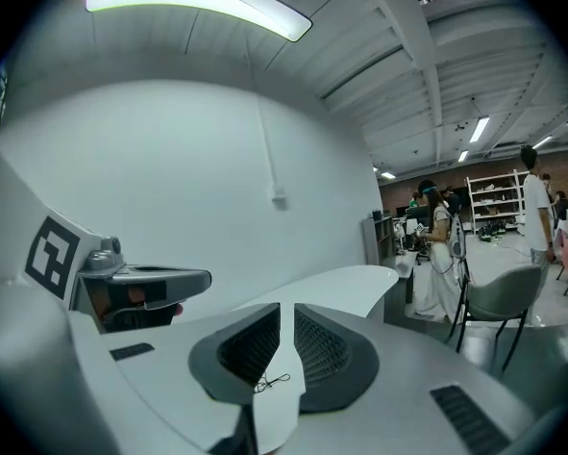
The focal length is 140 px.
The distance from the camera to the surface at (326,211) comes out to 117.7cm.
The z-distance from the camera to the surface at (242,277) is 73.4cm.
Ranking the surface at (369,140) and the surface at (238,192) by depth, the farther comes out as the surface at (369,140).
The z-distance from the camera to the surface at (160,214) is 54.1cm.
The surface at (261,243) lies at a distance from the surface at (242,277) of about 21.2cm.
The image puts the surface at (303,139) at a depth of 112.0cm.
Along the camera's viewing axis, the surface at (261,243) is 82.0cm out.
